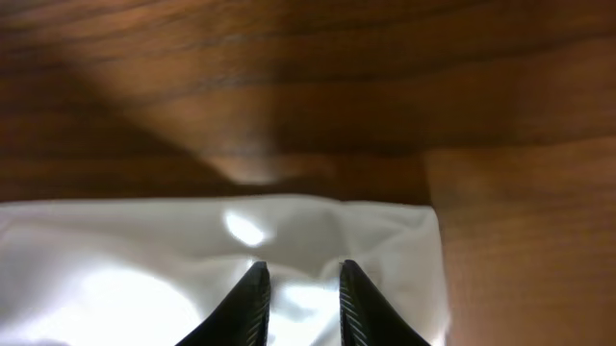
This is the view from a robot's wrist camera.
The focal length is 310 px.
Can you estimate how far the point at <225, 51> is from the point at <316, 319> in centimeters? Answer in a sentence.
The straight-line distance between the point at <316, 319> and the point at <225, 51> is 10.6cm.

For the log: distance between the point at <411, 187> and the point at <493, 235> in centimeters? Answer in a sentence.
The 3D distance between the point at <411, 187> and the point at <493, 235> comes to 3.5cm.

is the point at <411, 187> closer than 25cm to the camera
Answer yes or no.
Yes.

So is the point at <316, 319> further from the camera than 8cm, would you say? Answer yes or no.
Yes.

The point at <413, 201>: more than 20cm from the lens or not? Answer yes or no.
No.

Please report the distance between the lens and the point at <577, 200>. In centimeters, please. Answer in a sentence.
The z-distance from the camera to the point at <577, 200> is 10.6cm.

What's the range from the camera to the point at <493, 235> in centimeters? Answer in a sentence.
Along the camera's viewing axis, the point at <493, 235> is 11.2cm out.

